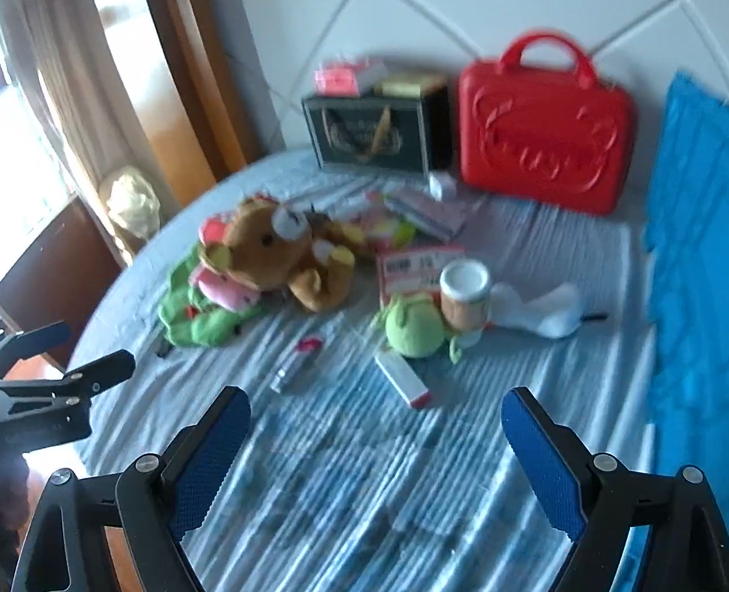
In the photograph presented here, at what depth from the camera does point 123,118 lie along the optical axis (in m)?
1.175

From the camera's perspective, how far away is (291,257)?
39.3 centimetres

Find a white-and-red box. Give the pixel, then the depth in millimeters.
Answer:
(403, 379), 365 millimeters

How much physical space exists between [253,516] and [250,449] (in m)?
0.080

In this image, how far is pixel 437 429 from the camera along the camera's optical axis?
1.093ft

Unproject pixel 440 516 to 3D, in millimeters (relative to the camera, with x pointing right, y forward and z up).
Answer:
(69, 273, -208)

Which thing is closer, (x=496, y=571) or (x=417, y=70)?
(x=496, y=571)

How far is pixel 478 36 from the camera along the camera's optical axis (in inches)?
19.25

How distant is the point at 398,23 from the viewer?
534 mm

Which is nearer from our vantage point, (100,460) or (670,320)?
(670,320)

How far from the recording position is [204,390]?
16.45 inches

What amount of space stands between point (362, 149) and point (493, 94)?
29.3 centimetres

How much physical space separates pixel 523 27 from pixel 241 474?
0.808 meters

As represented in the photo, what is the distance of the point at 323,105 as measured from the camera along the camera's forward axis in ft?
1.984

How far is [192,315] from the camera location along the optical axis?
50.0 cm

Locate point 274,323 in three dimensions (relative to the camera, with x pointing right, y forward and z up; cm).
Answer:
(-12.5, 47.1, -3.8)

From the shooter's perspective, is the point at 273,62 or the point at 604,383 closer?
the point at 604,383

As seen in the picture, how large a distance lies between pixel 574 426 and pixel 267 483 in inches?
13.01
